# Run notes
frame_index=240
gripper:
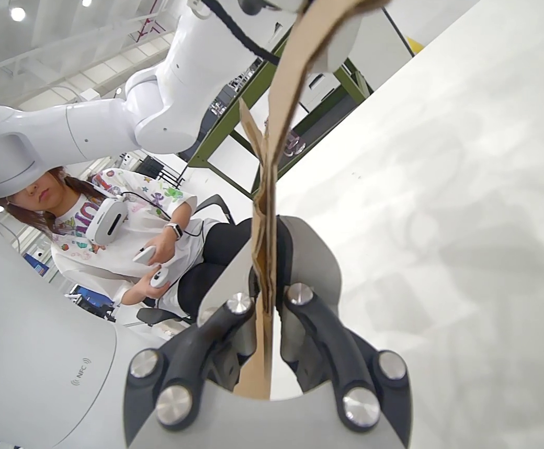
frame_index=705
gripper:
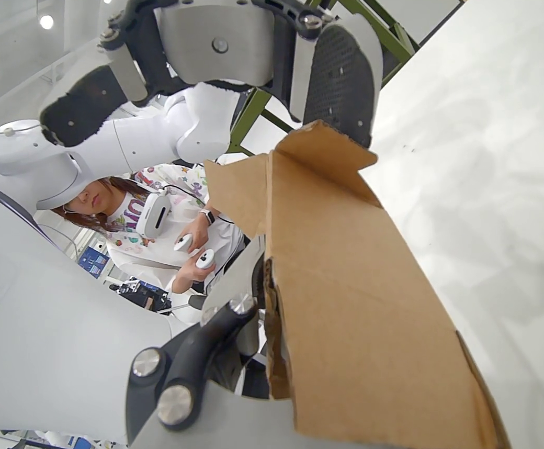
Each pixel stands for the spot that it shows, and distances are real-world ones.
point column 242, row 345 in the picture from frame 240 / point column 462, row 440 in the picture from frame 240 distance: 0.192 m
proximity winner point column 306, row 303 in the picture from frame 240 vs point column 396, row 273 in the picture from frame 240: Point column 306, row 303 in the picture from frame 240
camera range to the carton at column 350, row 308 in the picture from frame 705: 0.076 m
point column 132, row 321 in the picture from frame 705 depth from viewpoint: 0.419 m
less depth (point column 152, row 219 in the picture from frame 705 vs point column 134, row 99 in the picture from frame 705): Point column 134, row 99 in the picture from frame 705
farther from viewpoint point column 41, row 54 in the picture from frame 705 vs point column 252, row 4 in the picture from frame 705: Point column 41, row 54 in the picture from frame 705
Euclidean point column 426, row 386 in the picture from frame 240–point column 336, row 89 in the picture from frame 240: 1.140 m
